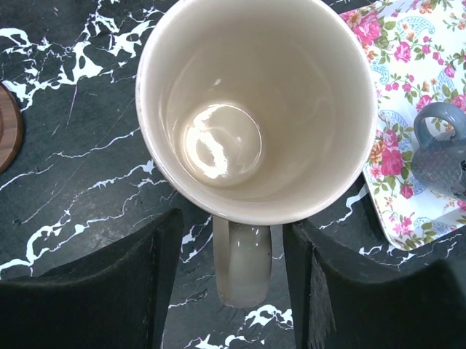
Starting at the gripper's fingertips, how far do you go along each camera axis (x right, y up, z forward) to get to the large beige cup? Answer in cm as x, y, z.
1.3, 6.2, 1.6
